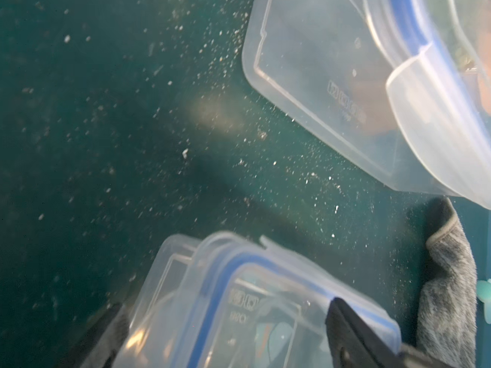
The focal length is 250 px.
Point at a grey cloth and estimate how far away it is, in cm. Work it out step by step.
Pixel: (448, 304)
Edge pixels: (426, 283), (476, 284)
Size in the image = √((476 - 426)² + (284 - 283)²) = 50 px
Actual size ≈ 5.8 cm
Depth = focal length × actual size / size in the image = 250 × 5.8 / 50 = 29.0 cm
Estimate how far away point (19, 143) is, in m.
0.086
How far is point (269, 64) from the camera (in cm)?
15.2
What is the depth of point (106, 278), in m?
0.101
